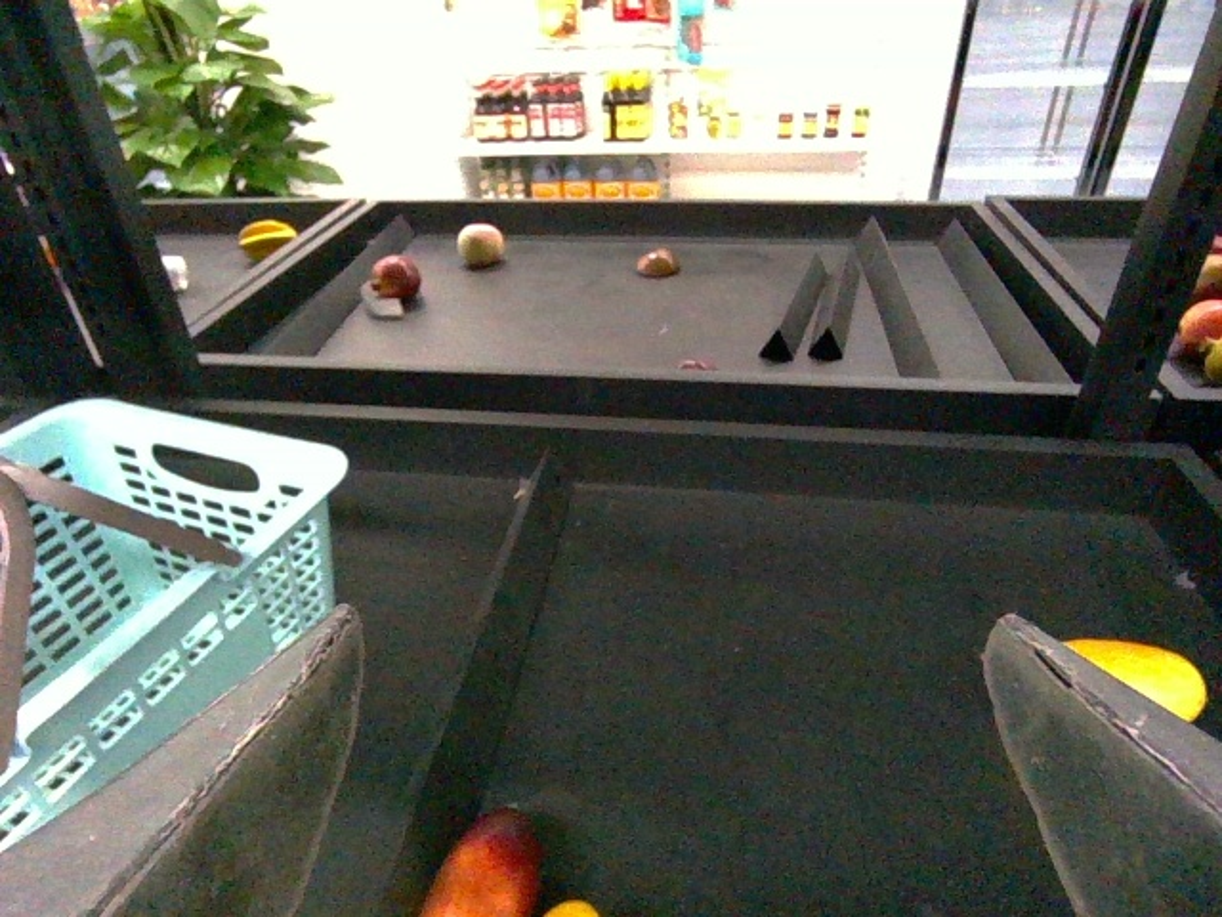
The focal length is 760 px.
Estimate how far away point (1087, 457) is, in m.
0.75
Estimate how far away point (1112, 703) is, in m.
0.08
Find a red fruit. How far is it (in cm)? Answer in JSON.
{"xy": [487, 864], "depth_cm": 44.6}
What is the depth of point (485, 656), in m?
0.58
